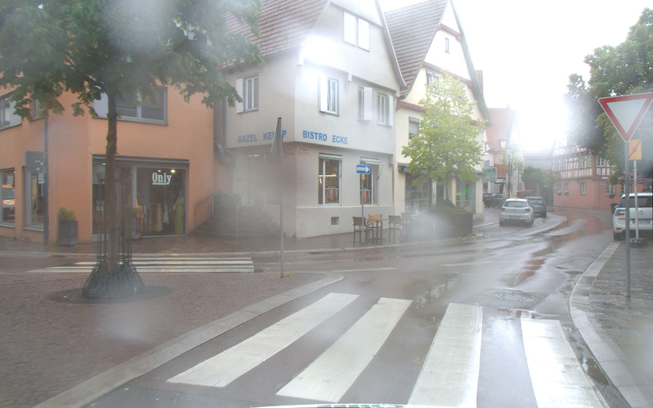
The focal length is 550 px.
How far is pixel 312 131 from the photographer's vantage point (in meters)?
20.9

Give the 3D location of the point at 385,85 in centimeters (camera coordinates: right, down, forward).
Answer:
(243, -498, 2496)

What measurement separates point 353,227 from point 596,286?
14373 millimetres

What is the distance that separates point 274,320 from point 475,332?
8.34 feet

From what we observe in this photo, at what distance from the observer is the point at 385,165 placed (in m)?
25.9

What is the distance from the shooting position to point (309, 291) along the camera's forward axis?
9.19m

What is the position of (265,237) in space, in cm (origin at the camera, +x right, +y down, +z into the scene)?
(-243, 129, 2019)

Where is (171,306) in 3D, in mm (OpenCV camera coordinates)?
(-2208, 1387, 7559)

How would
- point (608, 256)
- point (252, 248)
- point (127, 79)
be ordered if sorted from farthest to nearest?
point (252, 248), point (608, 256), point (127, 79)

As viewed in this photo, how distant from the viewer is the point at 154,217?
883 inches

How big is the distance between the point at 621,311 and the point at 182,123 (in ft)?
56.7

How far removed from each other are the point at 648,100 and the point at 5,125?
8.88 m

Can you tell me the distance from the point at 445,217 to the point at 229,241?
8.91 metres

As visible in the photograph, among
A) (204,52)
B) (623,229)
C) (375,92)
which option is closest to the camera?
(204,52)

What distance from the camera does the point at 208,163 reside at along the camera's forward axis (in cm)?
2221

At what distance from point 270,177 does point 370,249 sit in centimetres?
588

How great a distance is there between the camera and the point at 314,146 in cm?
2145

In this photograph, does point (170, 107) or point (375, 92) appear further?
point (375, 92)

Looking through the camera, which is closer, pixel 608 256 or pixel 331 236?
pixel 608 256

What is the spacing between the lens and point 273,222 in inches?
832

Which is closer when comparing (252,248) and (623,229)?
(252,248)

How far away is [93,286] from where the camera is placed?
8256mm

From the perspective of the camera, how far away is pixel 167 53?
720 cm
